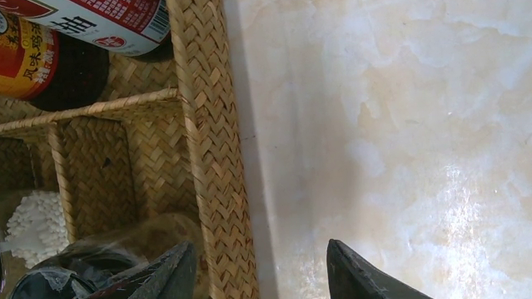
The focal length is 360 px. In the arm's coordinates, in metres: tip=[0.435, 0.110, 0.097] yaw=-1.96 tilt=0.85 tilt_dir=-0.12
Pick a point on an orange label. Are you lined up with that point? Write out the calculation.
Orange label: pixel (2, 60)
Where the gripper would land, going straight down: (299, 223)
Offset right in the image ≈ -0.131 m
Offset up in the image ≈ 0.086 m
Image right, in the arm's axes = (cos(yaw), sin(yaw)) = (cos(-1.96), sin(-1.96)) = (-0.379, -0.925)
Image up, in the arm's axes = (-sin(yaw), cos(yaw)) = (0.925, -0.379)
Move = offset right × image right + offset up × image up = -0.131 × (-0.379, -0.925) + 0.086 × (0.925, -0.379) = (0.129, 0.089) m
New position = tip + move = (0.435, 0.110) + (0.129, 0.089) = (0.564, 0.199) m
Length of the move = √(0.129² + 0.089²) = 0.157 m
Lined up (within 0.02 m)? 0.157 ≥ 0.02, so no
